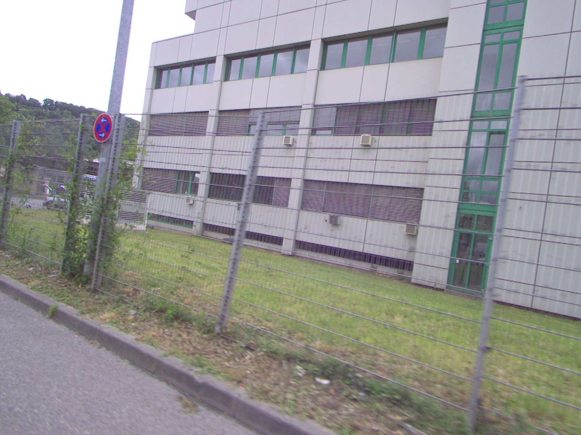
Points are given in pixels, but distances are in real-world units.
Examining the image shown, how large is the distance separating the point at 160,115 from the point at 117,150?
95 centimetres

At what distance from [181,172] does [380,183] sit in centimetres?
1508

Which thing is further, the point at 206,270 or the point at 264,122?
the point at 206,270

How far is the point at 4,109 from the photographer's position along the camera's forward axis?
5178 centimetres

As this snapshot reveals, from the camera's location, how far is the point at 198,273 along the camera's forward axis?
6.91 m

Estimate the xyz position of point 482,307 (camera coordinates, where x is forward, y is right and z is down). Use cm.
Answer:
(1044, 578, 261)

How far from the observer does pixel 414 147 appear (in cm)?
281

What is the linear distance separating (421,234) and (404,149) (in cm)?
1333

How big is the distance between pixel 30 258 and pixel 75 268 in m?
1.61

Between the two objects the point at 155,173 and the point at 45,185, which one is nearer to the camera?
the point at 45,185

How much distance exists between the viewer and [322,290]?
6.70 m

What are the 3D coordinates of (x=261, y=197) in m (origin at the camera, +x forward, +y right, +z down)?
(22.02, -1.70, -1.20)

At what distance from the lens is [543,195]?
12875 millimetres

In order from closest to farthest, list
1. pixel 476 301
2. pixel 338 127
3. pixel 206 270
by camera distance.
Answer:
1. pixel 338 127
2. pixel 206 270
3. pixel 476 301

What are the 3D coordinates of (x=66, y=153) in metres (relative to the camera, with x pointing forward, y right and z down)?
(5.89, -3.53, -0.96)

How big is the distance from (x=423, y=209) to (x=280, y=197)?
28.1ft

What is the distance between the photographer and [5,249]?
7.12 metres

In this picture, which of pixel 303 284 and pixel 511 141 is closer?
pixel 511 141

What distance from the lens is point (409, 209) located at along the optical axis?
16.5 metres

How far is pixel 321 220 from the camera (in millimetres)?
18966

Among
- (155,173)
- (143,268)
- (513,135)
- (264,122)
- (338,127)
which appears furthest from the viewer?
(155,173)

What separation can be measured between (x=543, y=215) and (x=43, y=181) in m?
15.1

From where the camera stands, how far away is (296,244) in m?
20.0
